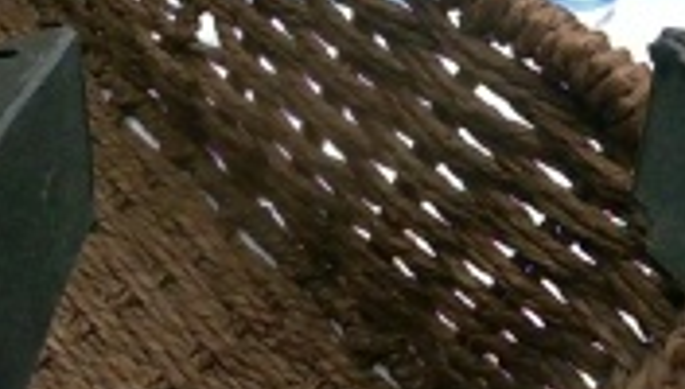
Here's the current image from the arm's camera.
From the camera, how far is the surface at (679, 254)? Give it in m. About 0.103 m.
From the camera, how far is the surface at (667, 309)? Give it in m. About 0.139 m.
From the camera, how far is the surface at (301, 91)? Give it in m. About 0.189 m.
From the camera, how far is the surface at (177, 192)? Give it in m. About 0.244 m.
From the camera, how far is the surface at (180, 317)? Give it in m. About 0.220 m.
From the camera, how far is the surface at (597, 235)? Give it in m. About 0.145 m.
